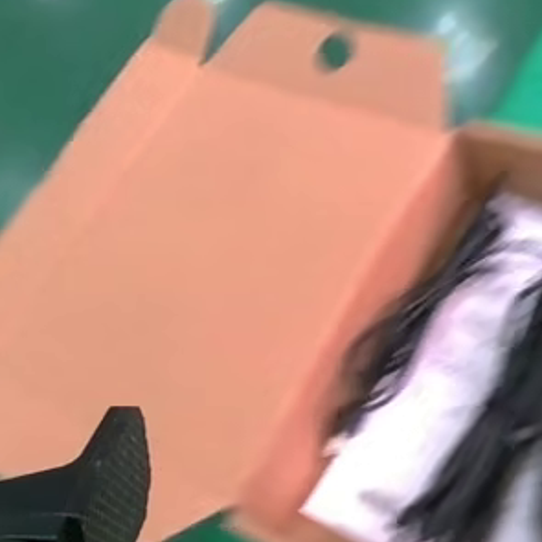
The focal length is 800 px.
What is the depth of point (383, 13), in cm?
51.6
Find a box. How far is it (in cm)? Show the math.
Pixel: (258, 191)
Opposite edges: (252, 541), (444, 95)
Size in the image = sqrt((444 - 252)**2 + (541 - 95)**2) = 486 px
Actual size ~ 26.1 cm
Depth = focal length * actual size / size in the image = 800 * 26.1 / 486 = 43.0 cm
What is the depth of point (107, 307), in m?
0.448
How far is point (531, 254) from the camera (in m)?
0.420
